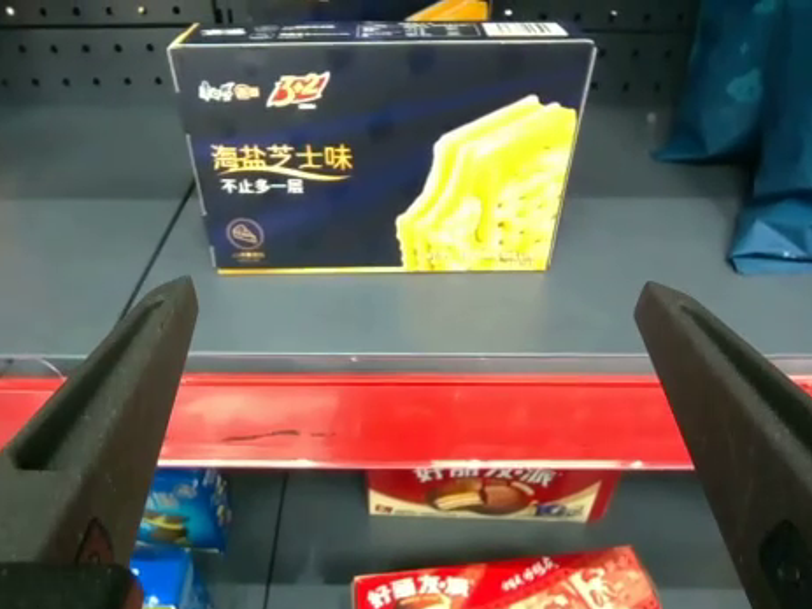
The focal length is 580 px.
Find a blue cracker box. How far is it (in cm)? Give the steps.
Position in the image: (383, 150)
Edge pixels: (187, 148), (573, 144)
Apparent span = √((573 − 187)² + (148 − 144)²) = 386 px
Real span ≈ 20.5 cm
Depth = focal length × real span ÷ apparent span = 580 × 20.5 ÷ 386 = 30.8 cm
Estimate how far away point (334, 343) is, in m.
0.294
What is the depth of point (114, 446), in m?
0.083
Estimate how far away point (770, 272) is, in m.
0.340
